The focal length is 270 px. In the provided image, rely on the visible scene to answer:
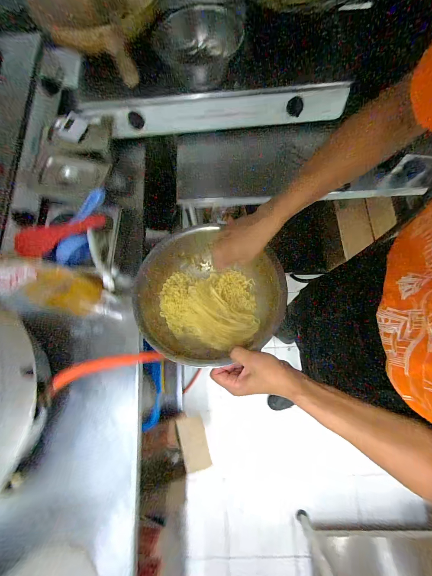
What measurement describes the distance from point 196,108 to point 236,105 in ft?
0.336

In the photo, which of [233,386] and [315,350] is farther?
[315,350]

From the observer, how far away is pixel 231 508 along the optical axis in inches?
46.05

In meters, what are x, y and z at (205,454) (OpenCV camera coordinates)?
(-0.041, 0.645, 1.030)

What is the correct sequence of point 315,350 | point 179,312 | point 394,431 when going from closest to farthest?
point 394,431
point 315,350
point 179,312

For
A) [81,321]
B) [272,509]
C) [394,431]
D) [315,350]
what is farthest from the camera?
[272,509]

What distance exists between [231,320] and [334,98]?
24.03 inches

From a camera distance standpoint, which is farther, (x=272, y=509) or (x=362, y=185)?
(x=272, y=509)

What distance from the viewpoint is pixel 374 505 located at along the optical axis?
3.786 ft

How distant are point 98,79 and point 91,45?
6.0 cm

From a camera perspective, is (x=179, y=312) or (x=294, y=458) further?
(x=294, y=458)

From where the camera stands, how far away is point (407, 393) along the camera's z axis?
0.316m

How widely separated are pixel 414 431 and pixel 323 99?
28.73 inches

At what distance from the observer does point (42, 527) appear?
60.4 cm

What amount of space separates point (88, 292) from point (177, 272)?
0.685 feet

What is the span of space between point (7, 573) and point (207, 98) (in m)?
1.104

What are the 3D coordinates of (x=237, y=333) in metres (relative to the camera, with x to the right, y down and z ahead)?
(0.043, 0.090, 0.529)

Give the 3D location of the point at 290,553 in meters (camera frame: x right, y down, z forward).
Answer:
(0.308, 1.095, 1.095)

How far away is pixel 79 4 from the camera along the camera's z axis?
0.520 metres

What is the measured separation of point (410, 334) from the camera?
0.973 feet

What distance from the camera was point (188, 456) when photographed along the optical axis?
1.044m

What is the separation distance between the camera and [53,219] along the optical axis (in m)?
0.617

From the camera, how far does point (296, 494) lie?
47.76 inches
